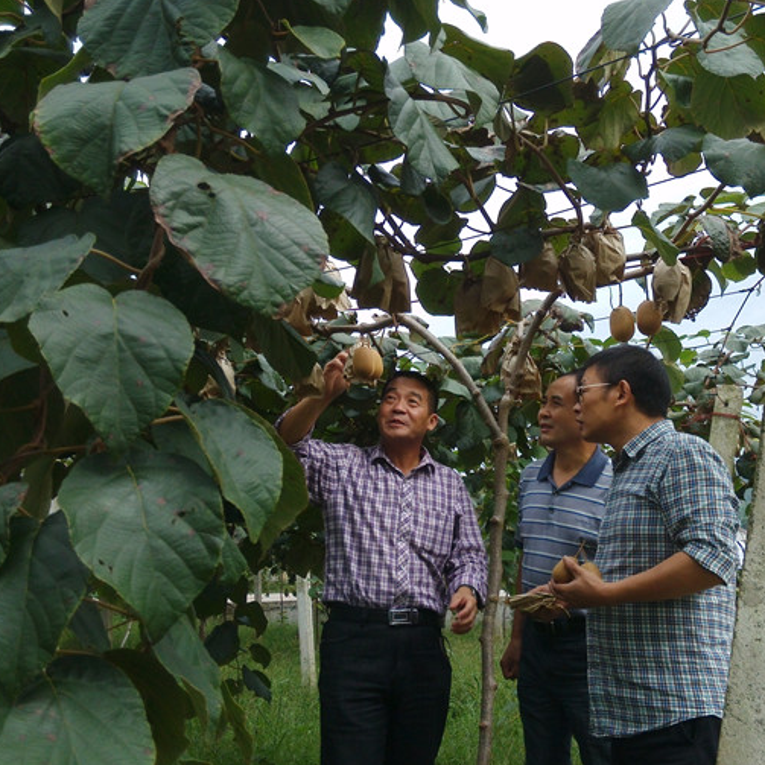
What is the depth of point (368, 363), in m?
2.207
